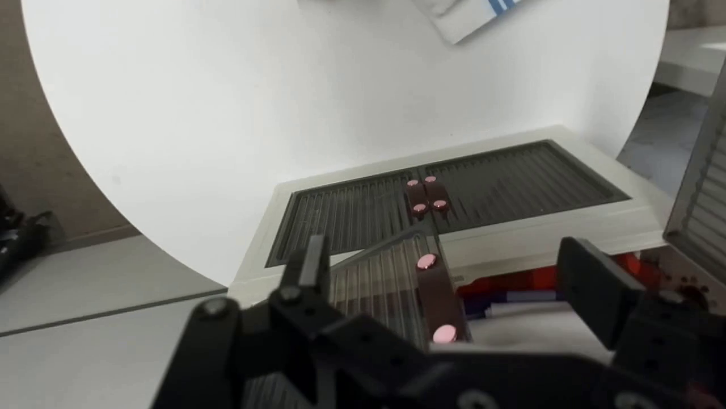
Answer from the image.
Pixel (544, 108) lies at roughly 649 millimeters from the camera.
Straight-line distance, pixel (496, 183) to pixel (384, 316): 255 millimeters.
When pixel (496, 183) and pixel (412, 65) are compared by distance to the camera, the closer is pixel (496, 183).
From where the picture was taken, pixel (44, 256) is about 1584 millimeters away.
